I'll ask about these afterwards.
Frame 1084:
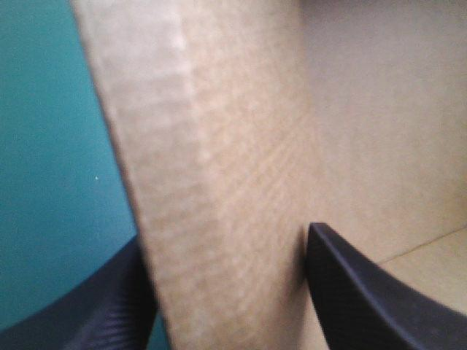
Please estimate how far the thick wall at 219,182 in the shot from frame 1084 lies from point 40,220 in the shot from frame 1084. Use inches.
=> 13.0 inches
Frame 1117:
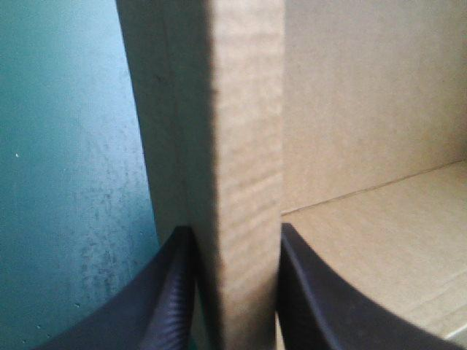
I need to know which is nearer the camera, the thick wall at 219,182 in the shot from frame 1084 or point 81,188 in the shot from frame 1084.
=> the thick wall at 219,182 in the shot from frame 1084
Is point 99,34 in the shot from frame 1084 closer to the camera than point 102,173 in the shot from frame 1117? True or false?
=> true
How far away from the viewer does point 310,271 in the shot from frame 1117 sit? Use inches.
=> 3.4 inches
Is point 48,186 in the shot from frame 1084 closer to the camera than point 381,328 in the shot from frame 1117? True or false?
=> false
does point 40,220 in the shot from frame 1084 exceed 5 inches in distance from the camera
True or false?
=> true
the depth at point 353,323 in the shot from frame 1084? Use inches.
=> 3.1 inches
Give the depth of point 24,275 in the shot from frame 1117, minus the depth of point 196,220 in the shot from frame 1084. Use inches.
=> 8.5 inches
